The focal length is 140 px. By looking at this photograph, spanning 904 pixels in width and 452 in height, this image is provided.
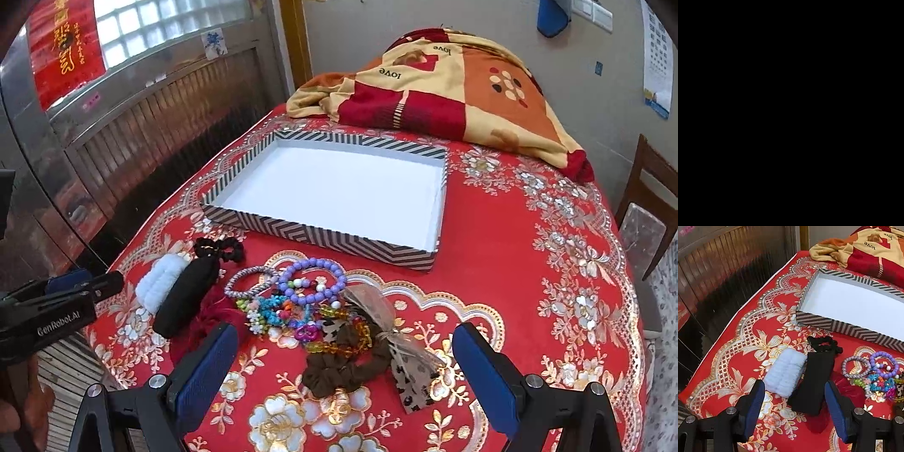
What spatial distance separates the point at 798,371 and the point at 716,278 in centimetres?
36.6

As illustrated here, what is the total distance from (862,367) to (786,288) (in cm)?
30.3

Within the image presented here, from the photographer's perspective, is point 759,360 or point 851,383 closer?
point 851,383

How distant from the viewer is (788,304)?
36.6cm

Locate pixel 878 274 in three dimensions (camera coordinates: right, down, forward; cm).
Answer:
(32.7, -25.1, 43.1)

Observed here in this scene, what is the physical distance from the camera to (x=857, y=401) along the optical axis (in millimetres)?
195

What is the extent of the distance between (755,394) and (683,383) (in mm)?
387

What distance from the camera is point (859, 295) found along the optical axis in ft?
1.23

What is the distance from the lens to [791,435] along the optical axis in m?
0.19

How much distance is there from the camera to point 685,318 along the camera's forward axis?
0.30m

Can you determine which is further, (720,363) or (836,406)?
(720,363)

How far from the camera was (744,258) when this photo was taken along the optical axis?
17.70 inches

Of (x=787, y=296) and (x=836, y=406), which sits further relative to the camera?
(x=787, y=296)

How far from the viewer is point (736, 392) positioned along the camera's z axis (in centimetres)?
23.6

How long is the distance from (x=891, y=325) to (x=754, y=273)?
0.52m

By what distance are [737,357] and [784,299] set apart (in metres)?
0.20

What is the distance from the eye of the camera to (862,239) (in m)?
0.51

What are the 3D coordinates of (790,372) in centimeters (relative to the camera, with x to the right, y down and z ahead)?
(-0.2, 5.2, 21.9)

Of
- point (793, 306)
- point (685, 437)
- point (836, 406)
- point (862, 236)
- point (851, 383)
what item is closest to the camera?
point (685, 437)

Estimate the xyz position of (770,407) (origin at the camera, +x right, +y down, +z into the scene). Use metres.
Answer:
(-0.035, 0.113, 0.217)

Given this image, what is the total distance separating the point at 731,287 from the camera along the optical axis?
1.466 feet

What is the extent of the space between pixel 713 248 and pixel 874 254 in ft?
1.96

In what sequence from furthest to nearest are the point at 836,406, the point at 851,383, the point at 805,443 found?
the point at 851,383 → the point at 805,443 → the point at 836,406
